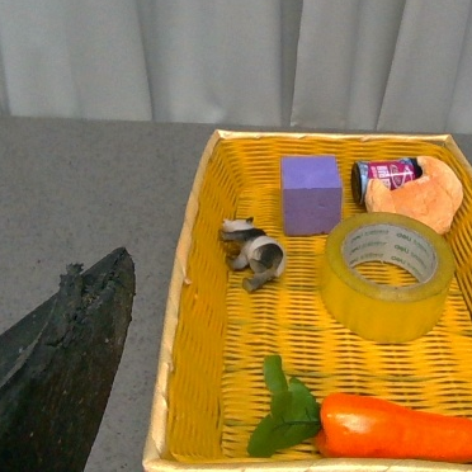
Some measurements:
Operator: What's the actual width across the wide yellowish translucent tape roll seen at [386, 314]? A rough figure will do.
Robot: I'd estimate 4 in.
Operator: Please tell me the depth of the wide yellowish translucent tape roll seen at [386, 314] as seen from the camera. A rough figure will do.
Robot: About 16 in.
